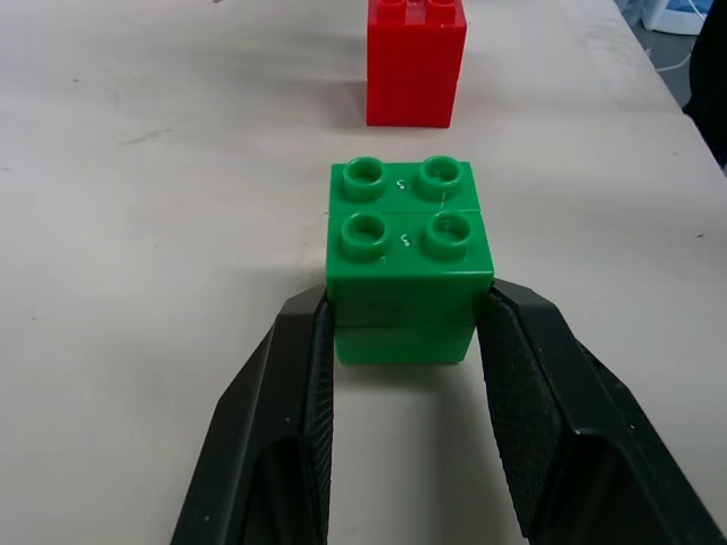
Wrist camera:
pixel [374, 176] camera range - 10.3 centimetres
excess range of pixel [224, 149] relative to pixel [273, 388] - 8.4 centimetres
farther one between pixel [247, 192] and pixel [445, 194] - pixel [247, 192]
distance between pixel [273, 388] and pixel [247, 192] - 8.6 centimetres
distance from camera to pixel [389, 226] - 8.9 centimetres
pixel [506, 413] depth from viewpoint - 8.7 centimetres
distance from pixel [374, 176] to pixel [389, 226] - 1.9 centimetres
